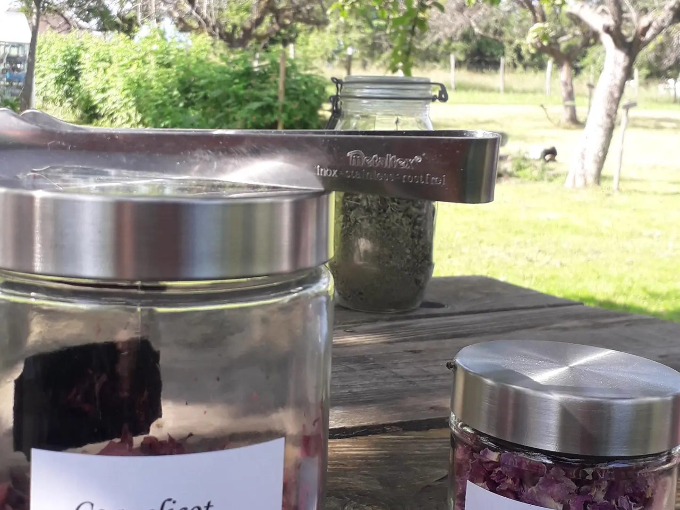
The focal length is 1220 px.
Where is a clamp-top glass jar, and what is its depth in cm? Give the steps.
Location: (383, 221)
Edge pixels: (381, 310), (383, 76)
Span in the image = sqrt((383 - 381)^2 + (310 - 76)^2) = 234 px
Actual span ≈ 21.5 cm
Depth = focal length * actual span / span in the image = 1220 * 21.5 / 234 = 112.1 cm
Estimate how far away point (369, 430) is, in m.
0.95
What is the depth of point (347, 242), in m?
1.12
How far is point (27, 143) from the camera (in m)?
0.83
